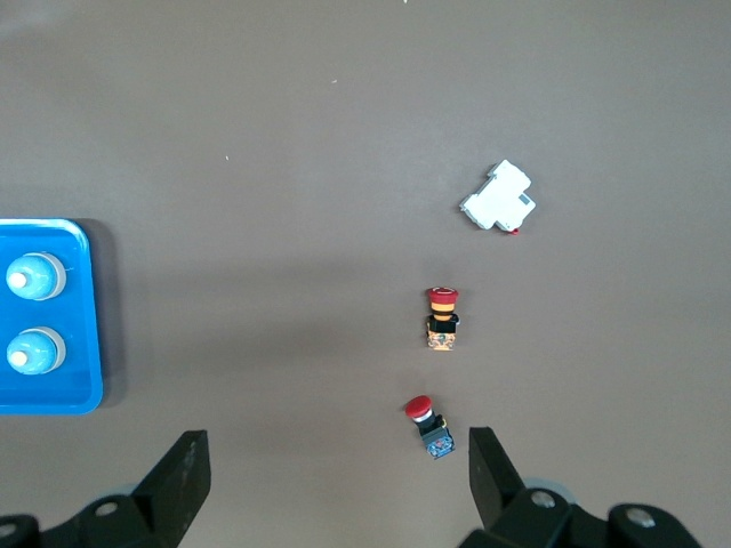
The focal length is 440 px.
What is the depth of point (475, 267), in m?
0.58
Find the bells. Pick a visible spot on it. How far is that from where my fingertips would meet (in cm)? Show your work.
Where the fingertips would meet: pixel (339, 436), depth ≈ 16.4 cm
Bells: pixel (32, 277), depth ≈ 55.9 cm
Ahead = object depth - fingertip depth = 55.9 - 16.4 = 39.5 cm
Right of the fingertips ≈ -41.8 cm
Down from the fingertips ≈ -5.7 cm
Total distance = √(ahead² + right² + down²) = √(39.5² + (-41.8)² + (-5.7)²) = 57.8 cm
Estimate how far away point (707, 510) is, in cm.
61.4
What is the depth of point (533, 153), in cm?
55.2
